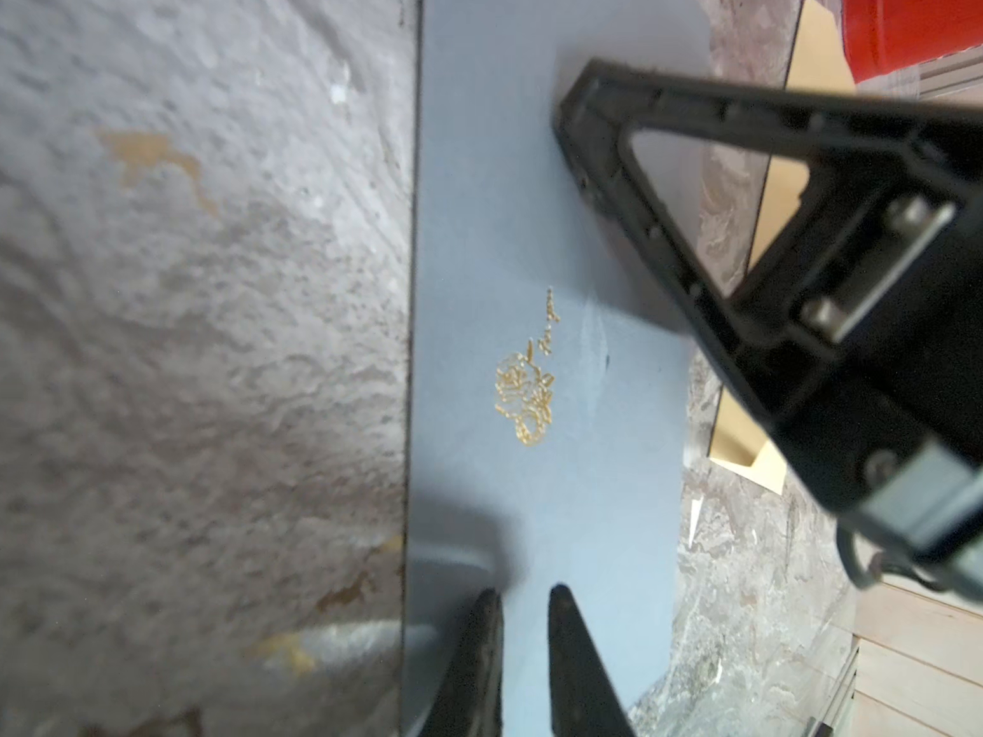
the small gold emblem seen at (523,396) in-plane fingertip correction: Left 0.1 cm / up 3.7 cm.
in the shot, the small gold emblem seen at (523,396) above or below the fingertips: Above.
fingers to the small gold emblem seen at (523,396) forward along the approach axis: 2.2 cm.
